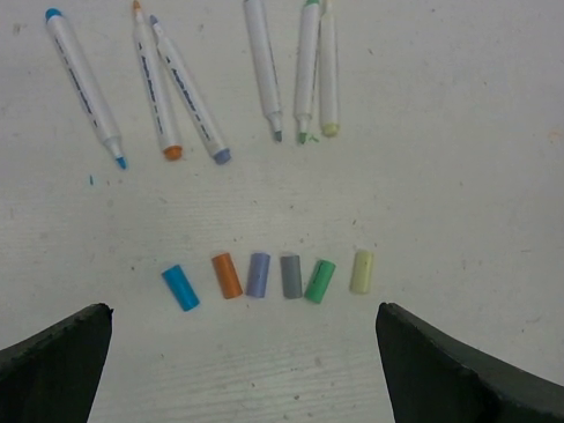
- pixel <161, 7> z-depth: 32 cm.
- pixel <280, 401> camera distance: 31 cm.
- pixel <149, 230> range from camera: 30 cm.
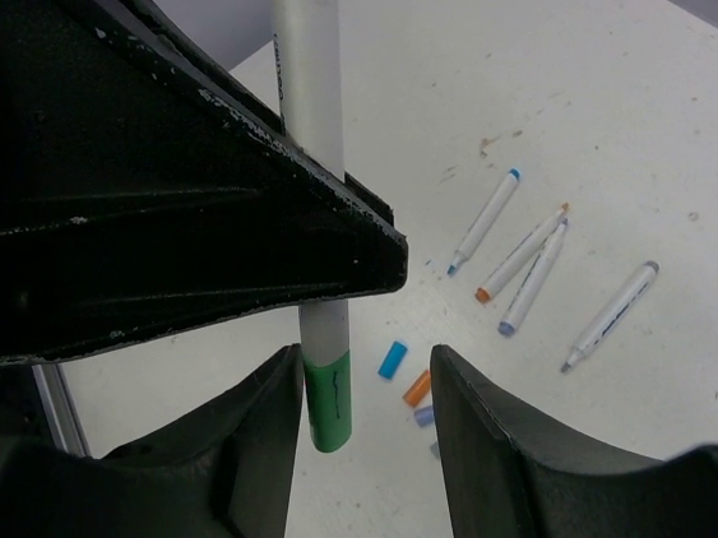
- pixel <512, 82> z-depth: 49 cm.
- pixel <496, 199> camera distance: 44 cm.
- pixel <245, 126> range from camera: 9 cm.
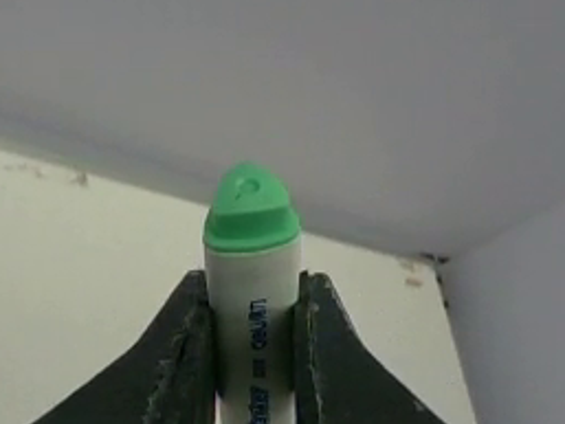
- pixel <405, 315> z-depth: 88 cm.
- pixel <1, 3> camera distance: 51 cm.
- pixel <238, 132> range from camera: 68 cm.
